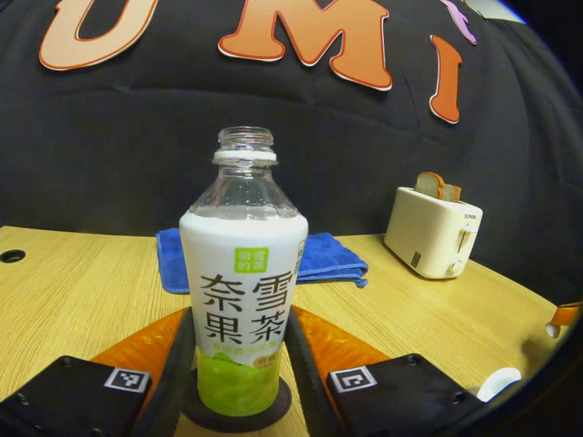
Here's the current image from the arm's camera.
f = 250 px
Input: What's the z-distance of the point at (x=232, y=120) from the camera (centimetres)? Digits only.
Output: 39.5
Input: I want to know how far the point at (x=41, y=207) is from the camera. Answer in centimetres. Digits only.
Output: 31.7
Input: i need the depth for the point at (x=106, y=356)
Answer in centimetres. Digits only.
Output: 6.5
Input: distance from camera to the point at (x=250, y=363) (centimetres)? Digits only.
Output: 10.7
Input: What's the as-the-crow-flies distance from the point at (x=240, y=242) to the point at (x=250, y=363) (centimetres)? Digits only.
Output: 8.1
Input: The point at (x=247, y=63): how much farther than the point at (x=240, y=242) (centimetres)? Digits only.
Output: 26.2
